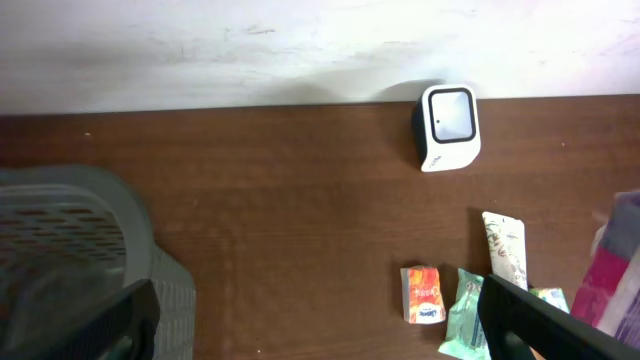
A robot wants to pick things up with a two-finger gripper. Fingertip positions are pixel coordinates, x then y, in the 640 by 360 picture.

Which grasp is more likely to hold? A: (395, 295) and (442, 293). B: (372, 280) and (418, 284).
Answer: A

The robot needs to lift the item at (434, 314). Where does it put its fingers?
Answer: [[410, 264], [431, 325]]

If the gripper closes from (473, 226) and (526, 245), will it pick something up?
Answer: Yes

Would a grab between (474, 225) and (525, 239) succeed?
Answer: Yes

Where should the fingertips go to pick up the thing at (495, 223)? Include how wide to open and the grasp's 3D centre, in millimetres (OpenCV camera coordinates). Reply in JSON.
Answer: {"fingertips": [[476, 241], [528, 255]], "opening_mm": 84, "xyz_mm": [288, 107, 509]}

